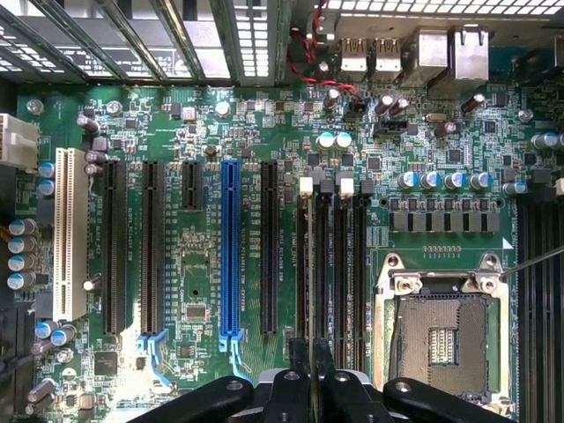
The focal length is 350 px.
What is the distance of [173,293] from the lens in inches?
7.34

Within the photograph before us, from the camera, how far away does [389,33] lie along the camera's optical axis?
170mm

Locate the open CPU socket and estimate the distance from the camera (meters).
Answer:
(441,330), 0.190 meters

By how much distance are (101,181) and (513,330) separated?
0.242 m

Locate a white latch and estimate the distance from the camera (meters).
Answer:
[306, 185], 0.169 meters

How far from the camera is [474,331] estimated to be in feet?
0.625

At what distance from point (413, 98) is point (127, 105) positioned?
158 mm

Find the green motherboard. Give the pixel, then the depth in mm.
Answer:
(195,142), 189 mm

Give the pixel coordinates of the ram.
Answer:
(310, 265)

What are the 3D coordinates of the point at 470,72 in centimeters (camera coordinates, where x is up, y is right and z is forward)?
(6.9, 9.1, 16.5)

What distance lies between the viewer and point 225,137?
0.189m

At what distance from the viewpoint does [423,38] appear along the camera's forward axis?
16.6 cm

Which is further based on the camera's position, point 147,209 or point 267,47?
point 147,209

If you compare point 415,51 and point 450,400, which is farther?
point 415,51

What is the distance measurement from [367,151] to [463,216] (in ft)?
0.210

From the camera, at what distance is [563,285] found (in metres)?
0.192

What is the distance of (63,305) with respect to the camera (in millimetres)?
170

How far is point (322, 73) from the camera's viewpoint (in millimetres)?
184

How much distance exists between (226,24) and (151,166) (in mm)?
84

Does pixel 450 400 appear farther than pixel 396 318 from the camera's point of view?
No

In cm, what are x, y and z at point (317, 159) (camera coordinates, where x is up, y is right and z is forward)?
(3.1, 2.0, 19.0)
